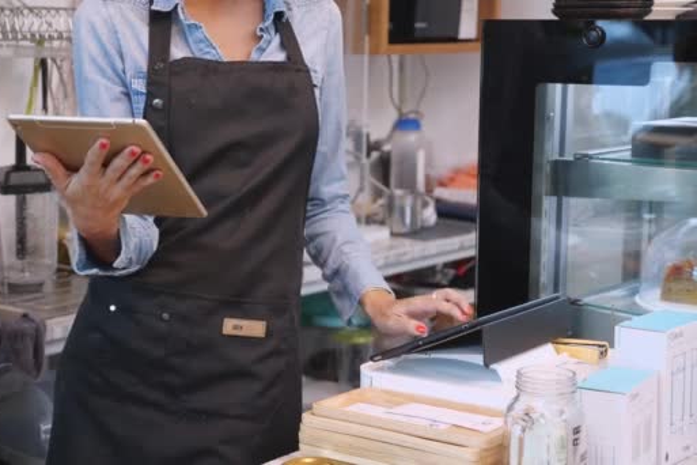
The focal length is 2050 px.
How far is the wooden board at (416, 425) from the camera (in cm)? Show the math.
Opposite edges: (317, 402), (503, 436)
Physical size ≈ 24.8 cm
Size in pixels = √((503 − 317)² + (436 − 402)²) = 189 px
Depth = focal length × physical size ÷ size in pixels = 2050 × 24.8 ÷ 189 = 269.0 cm
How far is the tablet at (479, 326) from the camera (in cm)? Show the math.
Opposite edges: (371, 361), (558, 293)
Physical size ≈ 27.0 cm
Size in pixels = √((558 − 371)² + (361 − 293)²) = 199 px
Depth = focal length × physical size ÷ size in pixels = 2050 × 27.0 ÷ 199 = 278.1 cm
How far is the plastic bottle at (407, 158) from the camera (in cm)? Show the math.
Opposite edges: (408, 114), (407, 190)
Physical size ≈ 19.7 cm
Size in pixels = √((408 − 407)² + (190 − 114)²) = 76 px
Depth = focal length × physical size ÷ size in pixels = 2050 × 19.7 ÷ 76 = 531.4 cm
